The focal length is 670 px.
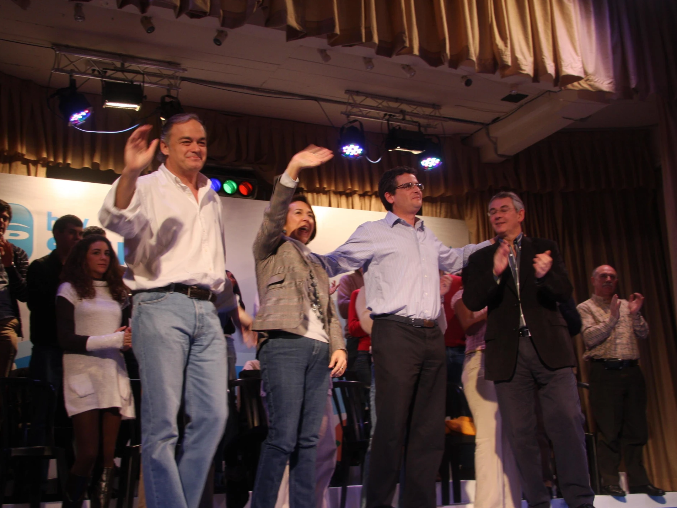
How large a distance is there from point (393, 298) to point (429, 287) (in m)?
0.19

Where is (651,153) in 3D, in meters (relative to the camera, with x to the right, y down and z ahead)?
(3.58, -1.15, 7.76)

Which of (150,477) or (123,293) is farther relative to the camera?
(123,293)

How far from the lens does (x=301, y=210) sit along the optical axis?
10.4ft

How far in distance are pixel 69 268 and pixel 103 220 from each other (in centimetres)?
129

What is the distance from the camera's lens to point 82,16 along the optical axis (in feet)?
16.3

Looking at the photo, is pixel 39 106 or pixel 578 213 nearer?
pixel 39 106

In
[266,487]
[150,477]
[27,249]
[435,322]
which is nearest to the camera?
[150,477]

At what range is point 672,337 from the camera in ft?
24.4

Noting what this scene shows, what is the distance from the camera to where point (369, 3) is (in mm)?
4466

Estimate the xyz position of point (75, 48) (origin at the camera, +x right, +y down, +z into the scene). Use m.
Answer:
(-2.27, -1.77, 5.76)

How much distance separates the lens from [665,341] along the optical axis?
292 inches

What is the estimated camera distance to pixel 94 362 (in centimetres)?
309

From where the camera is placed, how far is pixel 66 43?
18.7 ft

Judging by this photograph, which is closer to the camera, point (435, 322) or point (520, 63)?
point (435, 322)

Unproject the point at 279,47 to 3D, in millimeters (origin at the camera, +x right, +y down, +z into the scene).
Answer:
(-512, -1803, 5859)

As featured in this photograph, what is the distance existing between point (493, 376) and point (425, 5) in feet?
9.07

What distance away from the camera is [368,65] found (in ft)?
18.3

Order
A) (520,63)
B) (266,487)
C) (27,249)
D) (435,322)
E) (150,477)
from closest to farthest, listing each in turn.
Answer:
(150,477) → (266,487) → (435,322) → (520,63) → (27,249)

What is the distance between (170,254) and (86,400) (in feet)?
3.51

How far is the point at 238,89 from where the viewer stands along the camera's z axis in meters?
6.62

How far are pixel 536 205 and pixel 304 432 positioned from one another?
19.0ft

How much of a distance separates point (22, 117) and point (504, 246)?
4.75m
